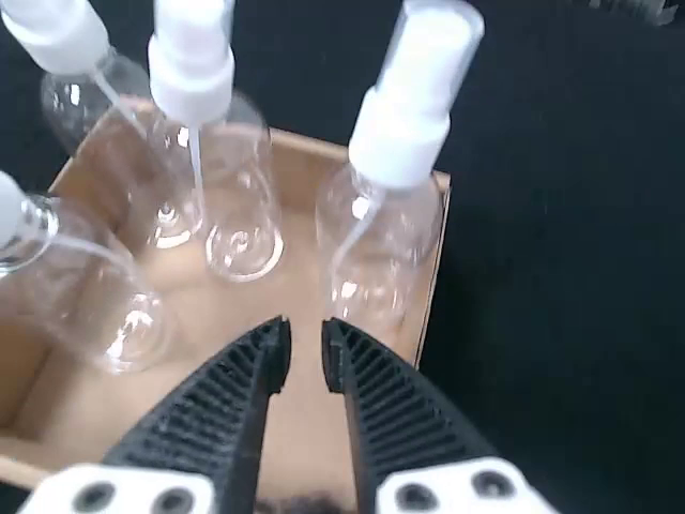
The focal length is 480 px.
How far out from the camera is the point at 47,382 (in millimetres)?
210

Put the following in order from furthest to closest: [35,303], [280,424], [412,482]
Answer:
[280,424] > [35,303] > [412,482]

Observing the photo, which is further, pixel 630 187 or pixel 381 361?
pixel 630 187

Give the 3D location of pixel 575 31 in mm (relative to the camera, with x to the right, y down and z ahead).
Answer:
(162, -149, 330)

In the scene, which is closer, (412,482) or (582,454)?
(412,482)

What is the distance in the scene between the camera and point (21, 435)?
0.201 meters

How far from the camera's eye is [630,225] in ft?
0.862

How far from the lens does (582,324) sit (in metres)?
0.233

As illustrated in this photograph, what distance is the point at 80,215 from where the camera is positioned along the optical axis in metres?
0.150

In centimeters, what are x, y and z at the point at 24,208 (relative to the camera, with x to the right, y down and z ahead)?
(-8.0, -1.1, 12.5)

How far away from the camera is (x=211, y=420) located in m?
0.092

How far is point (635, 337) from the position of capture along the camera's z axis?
0.229 meters

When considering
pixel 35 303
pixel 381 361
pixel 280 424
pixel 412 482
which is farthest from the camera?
pixel 280 424

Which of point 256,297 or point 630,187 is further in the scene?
point 630,187

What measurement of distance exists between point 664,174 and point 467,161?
0.115 meters

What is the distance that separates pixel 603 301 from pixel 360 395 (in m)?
0.186

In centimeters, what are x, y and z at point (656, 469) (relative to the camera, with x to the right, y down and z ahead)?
(13.6, 9.2, 20.5)

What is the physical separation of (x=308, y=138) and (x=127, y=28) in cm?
13.1

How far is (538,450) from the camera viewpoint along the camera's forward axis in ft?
0.683

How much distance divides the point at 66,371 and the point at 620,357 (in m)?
0.248

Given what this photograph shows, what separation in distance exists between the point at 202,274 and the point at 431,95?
0.475 ft

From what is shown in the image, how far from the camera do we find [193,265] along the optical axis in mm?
231

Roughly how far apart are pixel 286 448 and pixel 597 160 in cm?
23.2
